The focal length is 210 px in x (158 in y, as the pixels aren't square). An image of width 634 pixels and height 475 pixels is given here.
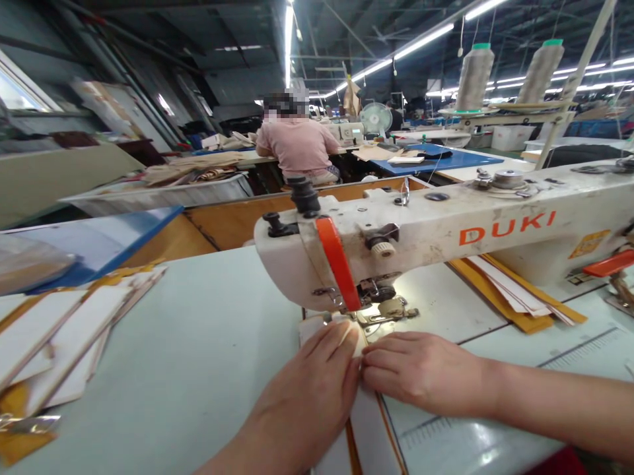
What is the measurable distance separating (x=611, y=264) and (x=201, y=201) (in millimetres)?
1565

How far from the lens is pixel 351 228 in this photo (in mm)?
151

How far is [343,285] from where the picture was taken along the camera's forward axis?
0.130 metres

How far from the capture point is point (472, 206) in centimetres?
14.2

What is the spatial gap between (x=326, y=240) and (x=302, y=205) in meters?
0.072

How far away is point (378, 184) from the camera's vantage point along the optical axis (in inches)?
38.53

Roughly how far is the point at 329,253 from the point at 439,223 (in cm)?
9.2

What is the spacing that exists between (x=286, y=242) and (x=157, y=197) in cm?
148.2

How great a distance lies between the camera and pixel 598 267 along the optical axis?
176mm

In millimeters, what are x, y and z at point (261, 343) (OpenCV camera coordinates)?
(-64, 177, 312)

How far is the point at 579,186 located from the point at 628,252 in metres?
0.214

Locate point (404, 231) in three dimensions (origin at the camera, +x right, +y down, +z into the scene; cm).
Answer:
(6.3, -0.5, 14.8)

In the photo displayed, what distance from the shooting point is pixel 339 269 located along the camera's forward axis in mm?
121

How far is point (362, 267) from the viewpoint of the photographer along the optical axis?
0.165 meters

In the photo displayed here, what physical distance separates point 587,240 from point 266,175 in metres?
2.313

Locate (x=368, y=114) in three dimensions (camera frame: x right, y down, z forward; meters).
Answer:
(0.484, -1.639, 2.047)

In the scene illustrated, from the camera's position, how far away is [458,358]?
16.6 cm

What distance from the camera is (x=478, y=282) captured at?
263 mm
